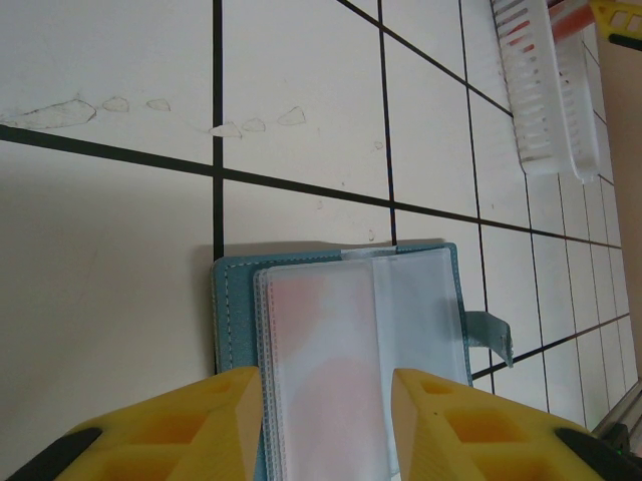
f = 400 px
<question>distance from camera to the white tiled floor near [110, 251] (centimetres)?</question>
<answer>11.1 centimetres.</answer>
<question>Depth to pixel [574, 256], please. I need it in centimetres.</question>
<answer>42.6 centimetres.</answer>
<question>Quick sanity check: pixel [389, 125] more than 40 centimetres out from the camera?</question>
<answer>No.</answer>
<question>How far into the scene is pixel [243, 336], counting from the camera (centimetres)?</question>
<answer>12.7 centimetres.</answer>
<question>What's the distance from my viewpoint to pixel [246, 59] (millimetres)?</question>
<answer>151 millimetres.</answer>
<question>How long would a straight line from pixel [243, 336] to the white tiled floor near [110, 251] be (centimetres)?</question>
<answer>4.7 centimetres.</answer>
